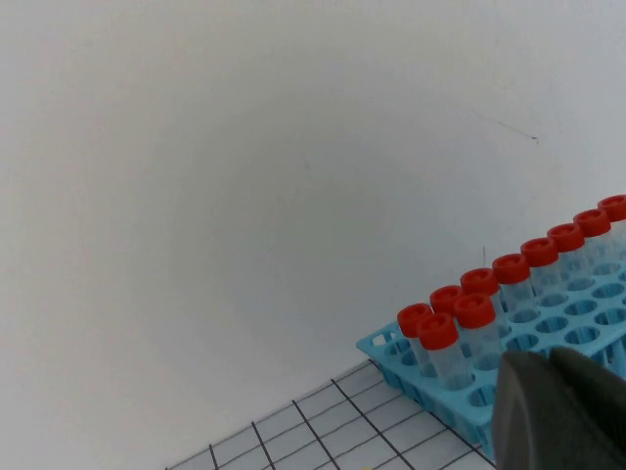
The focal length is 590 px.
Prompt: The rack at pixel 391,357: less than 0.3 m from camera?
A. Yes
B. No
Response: B. No

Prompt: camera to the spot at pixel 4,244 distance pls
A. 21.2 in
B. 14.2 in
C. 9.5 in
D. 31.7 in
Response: A. 21.2 in

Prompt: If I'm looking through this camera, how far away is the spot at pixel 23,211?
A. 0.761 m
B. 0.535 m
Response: B. 0.535 m

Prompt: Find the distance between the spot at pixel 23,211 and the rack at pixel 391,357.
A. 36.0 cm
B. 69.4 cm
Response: A. 36.0 cm

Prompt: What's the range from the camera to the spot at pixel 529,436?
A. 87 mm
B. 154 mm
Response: A. 87 mm

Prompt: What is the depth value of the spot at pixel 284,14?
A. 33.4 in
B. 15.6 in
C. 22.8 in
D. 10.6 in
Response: C. 22.8 in

